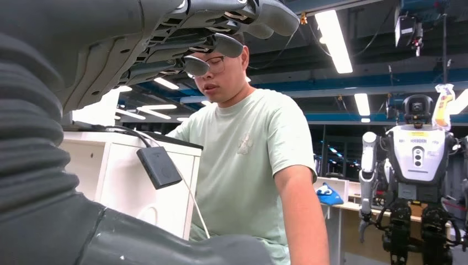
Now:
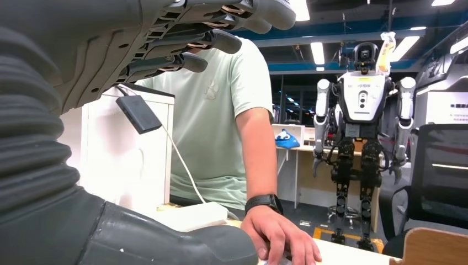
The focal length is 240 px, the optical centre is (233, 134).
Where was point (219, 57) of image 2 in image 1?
[254, 111]
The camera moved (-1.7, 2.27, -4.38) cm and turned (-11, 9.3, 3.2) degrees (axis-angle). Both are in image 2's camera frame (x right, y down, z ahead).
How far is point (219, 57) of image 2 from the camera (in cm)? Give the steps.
In image 1: (254, 111)
Lens distortion: small
Corrected for the turn = (254, 111) rotated by (11, -9.3, -3.2) degrees = (212, 63)
Parallax in x = 212 - 219 = -7 px, too small to triangulate
Depth ≈ 68.2 cm
